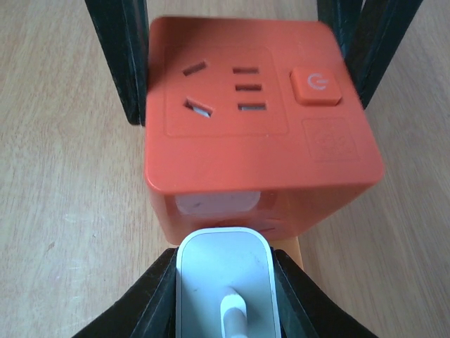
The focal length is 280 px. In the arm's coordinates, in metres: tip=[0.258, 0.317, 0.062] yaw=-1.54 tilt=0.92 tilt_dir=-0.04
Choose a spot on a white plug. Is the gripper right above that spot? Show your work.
White plug: pixel (225, 278)
Spot straight below the gripper: (224, 265)
Gap right in the image ≈ -0.001 m
Gap up in the image ≈ -0.006 m
Image right, in the arm's axes = (cos(yaw), sin(yaw)) = (cos(-1.54), sin(-1.54)) = (0.031, -1.000)
Image up, in the arm's axes = (-sin(yaw), cos(yaw)) = (1.000, 0.031)
Move = gap right * image right + gap up * image up = -0.001 * (0.031, -1.000) + (-0.006) * (1.000, 0.031) = (-0.006, 0.001) m
New position = tip + move = (0.258, 0.317) + (-0.006, 0.001) = (0.252, 0.318) m
Length of the move = sqrt((-0.006)^2 + 0.001^2) = 0.006 m
Lined up (within 0.02 m)? 0.006 < 0.02, so yes
